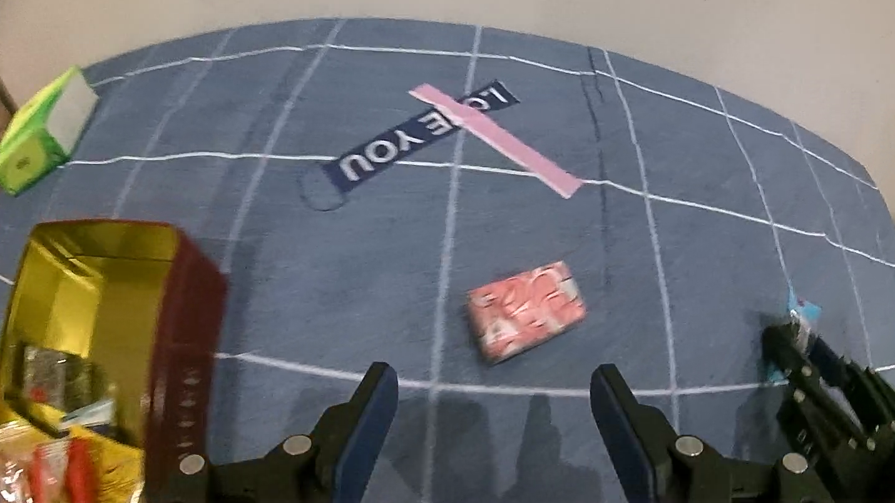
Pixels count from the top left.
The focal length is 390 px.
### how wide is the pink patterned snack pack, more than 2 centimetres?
yes

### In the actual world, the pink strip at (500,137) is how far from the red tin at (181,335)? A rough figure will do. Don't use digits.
twenty-one centimetres

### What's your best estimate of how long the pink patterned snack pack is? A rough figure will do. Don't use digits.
five centimetres

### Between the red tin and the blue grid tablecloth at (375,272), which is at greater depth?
the blue grid tablecloth

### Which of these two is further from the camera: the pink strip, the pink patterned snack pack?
the pink strip

